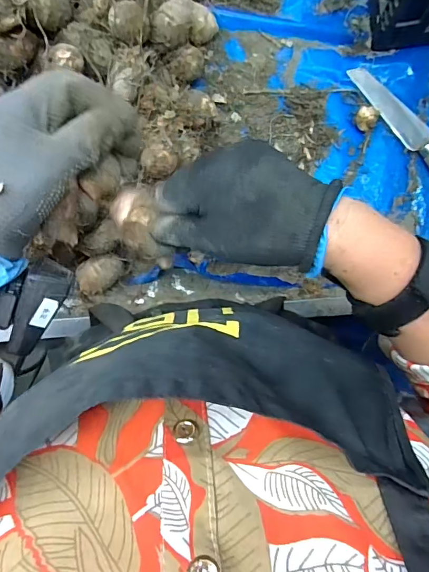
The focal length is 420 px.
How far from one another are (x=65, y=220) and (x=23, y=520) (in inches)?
7.36

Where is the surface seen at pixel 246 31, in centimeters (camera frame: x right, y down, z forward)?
(3.5, -27.4, 44.7)

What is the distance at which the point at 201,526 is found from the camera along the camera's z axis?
6.51 inches

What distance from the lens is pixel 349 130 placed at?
0.45m

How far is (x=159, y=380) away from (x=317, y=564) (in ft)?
0.29

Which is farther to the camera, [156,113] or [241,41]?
[241,41]

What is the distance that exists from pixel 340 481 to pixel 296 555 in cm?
3.6

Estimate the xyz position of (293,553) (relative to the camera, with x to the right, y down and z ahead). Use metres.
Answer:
(0.030, 0.101, 0.156)

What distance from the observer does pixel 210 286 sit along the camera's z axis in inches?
18.13

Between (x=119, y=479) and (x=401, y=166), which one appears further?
(x=401, y=166)

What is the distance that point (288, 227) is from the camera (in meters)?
0.24

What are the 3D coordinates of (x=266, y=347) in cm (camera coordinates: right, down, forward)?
(3.0, 3.5, 23.5)

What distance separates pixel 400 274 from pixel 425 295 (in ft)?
0.06

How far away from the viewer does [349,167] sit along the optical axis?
0.46 meters

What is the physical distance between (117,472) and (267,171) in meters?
0.18

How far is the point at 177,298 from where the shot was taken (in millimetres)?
456

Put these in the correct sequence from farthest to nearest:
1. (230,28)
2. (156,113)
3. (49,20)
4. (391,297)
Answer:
(230,28) → (156,113) → (49,20) → (391,297)

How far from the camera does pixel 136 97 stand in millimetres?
392

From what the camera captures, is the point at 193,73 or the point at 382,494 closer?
the point at 382,494

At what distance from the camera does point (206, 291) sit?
18.08 inches

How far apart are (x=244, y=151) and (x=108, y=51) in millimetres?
213

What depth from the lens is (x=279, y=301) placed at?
0.40m

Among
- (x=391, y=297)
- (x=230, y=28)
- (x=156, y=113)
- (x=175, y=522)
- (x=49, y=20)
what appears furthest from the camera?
(x=230, y=28)
